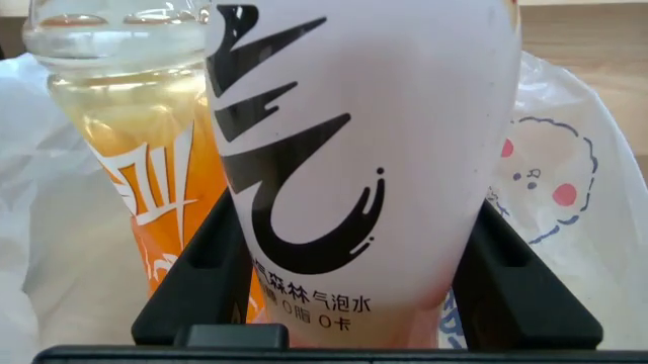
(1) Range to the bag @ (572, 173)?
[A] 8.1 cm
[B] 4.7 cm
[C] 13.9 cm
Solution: C
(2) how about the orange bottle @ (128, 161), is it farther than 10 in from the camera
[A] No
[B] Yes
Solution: A
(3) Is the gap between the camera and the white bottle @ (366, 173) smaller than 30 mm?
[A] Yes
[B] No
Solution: B
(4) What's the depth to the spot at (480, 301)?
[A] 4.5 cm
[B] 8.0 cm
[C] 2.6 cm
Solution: B
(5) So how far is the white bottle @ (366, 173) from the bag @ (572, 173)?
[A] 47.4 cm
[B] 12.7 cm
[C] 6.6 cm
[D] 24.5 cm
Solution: B
